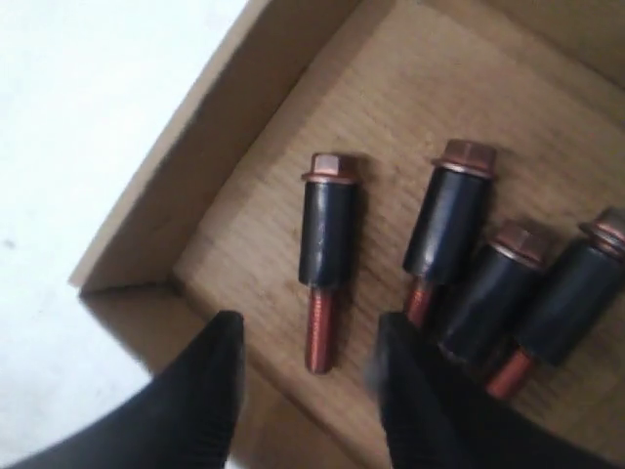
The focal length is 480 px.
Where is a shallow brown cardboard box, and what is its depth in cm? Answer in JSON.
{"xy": [381, 78], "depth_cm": 16.8}
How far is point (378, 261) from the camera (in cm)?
17.0
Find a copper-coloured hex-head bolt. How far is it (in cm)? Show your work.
Location: (330, 199)
Edge pixels: (324, 373), (331, 154)
Size in pixels = sqrt((331 - 324)^2 + (373 - 154)^2) = 219 px
Physical size ≈ 7.7 cm
Distance = focal length * physical size / size in pixels = 480 * 7.7 / 219 = 16.9 cm
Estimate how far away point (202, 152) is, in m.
0.155
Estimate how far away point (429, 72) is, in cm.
16.4
